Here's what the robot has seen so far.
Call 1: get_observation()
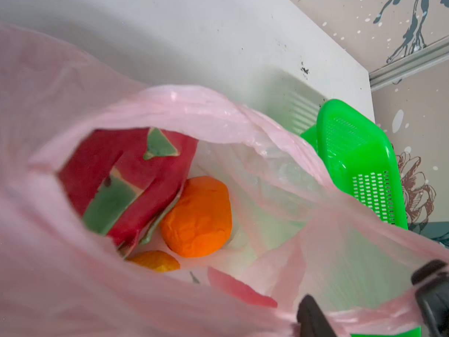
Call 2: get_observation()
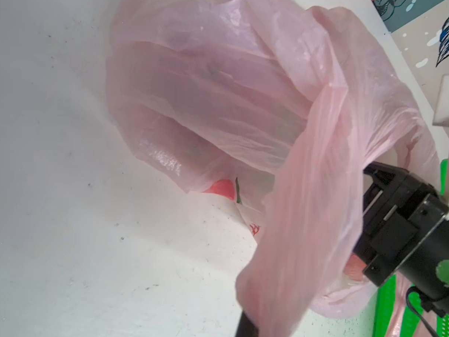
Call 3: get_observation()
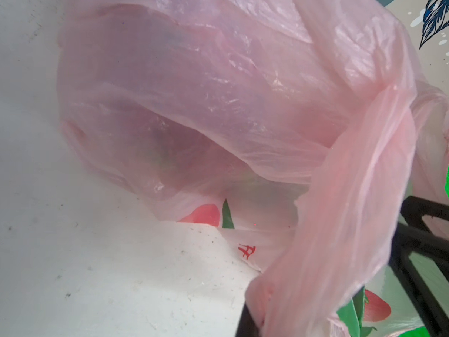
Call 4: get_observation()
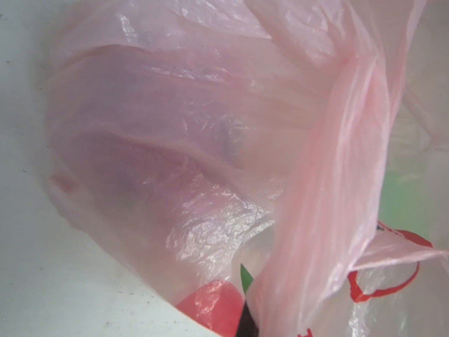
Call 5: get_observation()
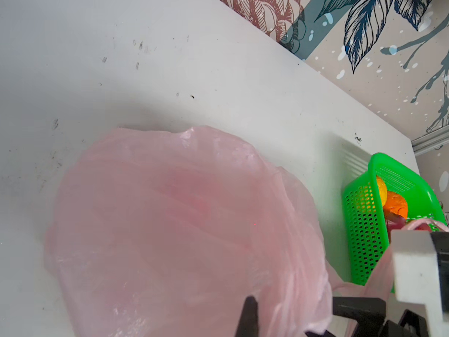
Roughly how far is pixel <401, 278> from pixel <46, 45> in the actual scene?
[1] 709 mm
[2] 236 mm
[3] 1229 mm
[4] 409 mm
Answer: [4]
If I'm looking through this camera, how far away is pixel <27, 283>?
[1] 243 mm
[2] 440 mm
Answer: [1]
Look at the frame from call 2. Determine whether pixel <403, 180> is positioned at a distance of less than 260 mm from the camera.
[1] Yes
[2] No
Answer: [1]
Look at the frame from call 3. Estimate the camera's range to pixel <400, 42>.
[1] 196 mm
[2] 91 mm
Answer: [2]
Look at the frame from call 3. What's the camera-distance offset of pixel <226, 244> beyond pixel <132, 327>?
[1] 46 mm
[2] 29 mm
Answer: [1]
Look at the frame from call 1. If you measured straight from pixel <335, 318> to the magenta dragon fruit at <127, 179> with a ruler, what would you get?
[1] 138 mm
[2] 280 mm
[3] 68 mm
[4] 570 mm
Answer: [1]
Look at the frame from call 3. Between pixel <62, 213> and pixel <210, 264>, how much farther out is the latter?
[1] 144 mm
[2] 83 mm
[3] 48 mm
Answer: [3]
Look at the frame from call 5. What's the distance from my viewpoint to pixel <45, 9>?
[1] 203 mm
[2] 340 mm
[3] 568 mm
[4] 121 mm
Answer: [2]
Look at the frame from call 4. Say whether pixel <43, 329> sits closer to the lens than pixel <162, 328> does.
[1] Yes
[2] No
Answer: [1]
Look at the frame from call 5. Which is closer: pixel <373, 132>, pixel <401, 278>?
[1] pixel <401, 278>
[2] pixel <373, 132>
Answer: [1]
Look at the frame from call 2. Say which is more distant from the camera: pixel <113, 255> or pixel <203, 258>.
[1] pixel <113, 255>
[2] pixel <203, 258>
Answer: [2]
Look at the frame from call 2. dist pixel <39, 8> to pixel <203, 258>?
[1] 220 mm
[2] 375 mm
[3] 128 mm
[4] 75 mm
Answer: [1]
